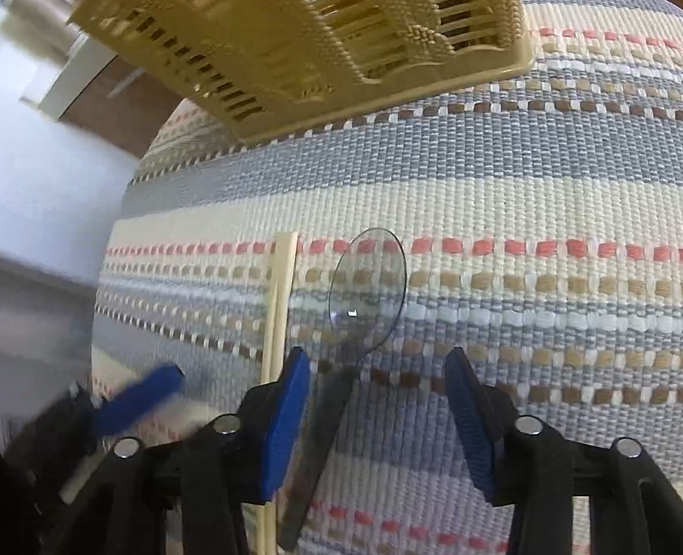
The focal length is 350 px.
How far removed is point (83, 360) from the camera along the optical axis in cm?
55.6

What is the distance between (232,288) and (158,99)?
0.407m

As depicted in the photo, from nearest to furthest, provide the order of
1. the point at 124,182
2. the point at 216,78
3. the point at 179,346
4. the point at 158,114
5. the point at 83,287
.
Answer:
the point at 216,78, the point at 179,346, the point at 158,114, the point at 83,287, the point at 124,182

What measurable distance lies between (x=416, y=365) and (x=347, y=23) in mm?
145

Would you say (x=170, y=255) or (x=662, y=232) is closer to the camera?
(x=662, y=232)

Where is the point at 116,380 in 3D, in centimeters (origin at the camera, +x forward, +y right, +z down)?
(25.0, -19.6, 8.8)

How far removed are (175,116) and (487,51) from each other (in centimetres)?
27.8

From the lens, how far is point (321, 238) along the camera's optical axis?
0.561ft

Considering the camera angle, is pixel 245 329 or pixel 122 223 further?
pixel 122 223

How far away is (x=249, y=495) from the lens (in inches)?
2.68

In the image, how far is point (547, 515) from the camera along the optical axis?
46 mm

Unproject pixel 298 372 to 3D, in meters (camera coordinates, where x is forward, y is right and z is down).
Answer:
(0.111, -0.014, 0.031)

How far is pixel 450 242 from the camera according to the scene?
0.458 feet

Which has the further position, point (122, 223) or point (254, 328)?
point (122, 223)

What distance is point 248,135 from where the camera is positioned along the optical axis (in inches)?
8.10

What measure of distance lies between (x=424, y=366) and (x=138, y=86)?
0.510 m

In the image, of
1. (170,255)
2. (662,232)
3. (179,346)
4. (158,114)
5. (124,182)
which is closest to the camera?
(662,232)

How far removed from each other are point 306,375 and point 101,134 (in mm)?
645

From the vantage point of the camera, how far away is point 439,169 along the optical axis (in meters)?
0.148

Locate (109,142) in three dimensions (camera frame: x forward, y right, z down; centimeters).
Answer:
(52.7, -44.9, -25.0)

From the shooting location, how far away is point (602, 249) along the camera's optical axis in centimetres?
10.8

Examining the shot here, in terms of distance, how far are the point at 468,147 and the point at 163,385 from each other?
18.0cm

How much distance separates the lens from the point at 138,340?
23.8 centimetres
